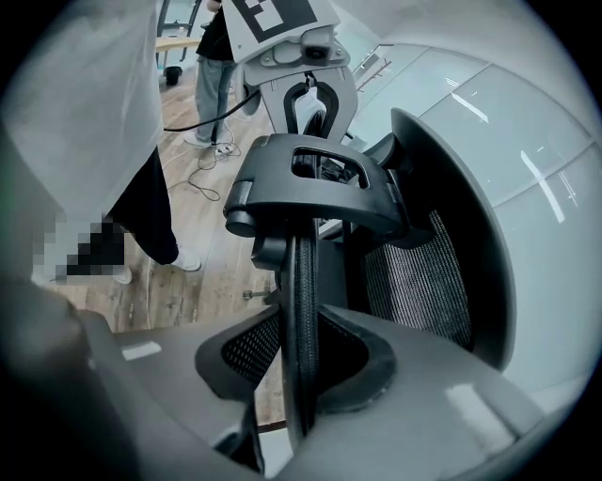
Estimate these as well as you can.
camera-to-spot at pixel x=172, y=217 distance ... 28.9 inches.
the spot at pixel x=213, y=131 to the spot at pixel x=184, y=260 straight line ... 44.7 inches.
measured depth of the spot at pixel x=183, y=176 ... 33.1 inches.
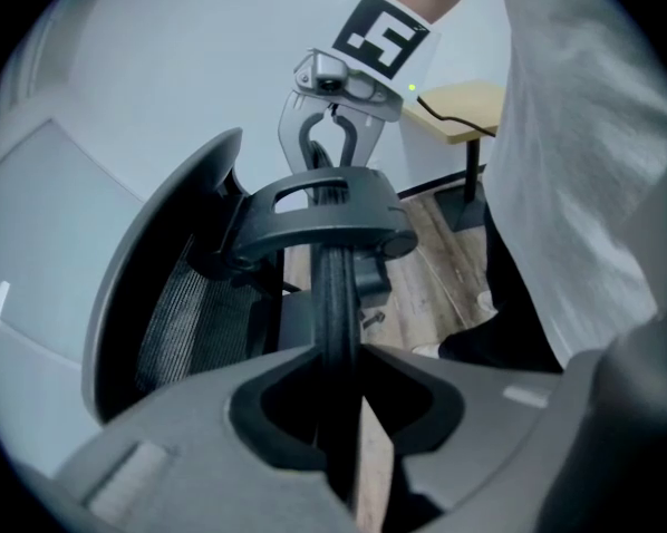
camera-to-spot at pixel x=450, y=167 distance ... 37.6 inches.
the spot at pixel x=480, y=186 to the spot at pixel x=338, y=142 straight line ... 40.0 inches.
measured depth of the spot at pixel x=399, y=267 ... 39.9 inches.
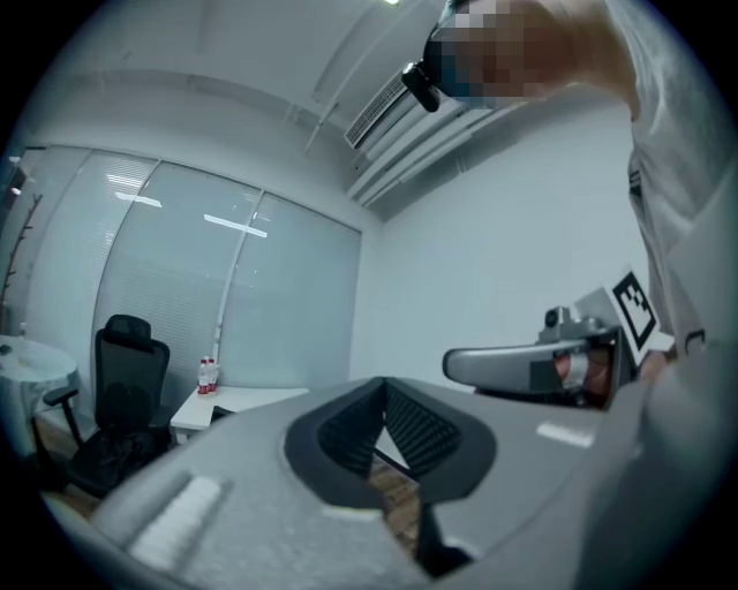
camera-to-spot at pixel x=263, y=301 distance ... 44.0 inches.
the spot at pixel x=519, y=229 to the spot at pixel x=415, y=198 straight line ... 40.2 inches.
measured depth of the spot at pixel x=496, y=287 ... 33.5 inches.
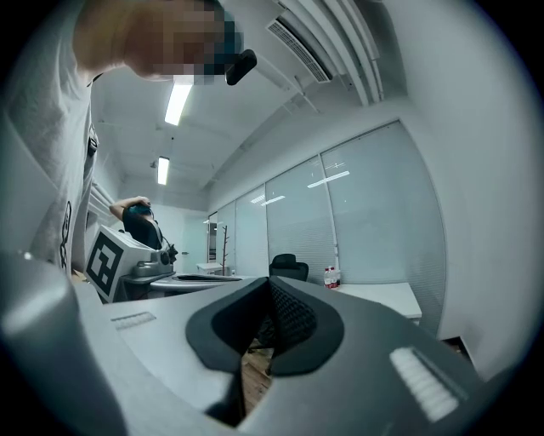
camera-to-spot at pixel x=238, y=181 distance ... 109.7 inches.
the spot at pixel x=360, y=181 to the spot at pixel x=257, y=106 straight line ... 69.0 inches.
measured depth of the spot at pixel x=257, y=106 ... 62.0 inches.
